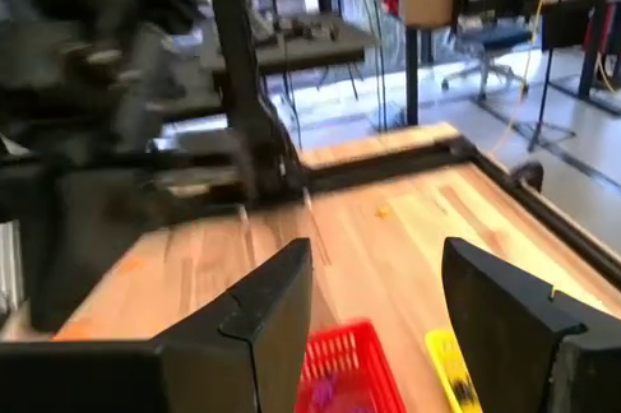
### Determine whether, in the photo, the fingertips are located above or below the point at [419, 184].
below

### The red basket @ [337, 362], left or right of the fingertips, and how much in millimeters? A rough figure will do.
left by 19

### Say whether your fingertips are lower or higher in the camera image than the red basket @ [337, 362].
higher

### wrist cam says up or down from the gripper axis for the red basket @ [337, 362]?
down

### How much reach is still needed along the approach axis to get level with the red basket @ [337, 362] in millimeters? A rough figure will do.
226

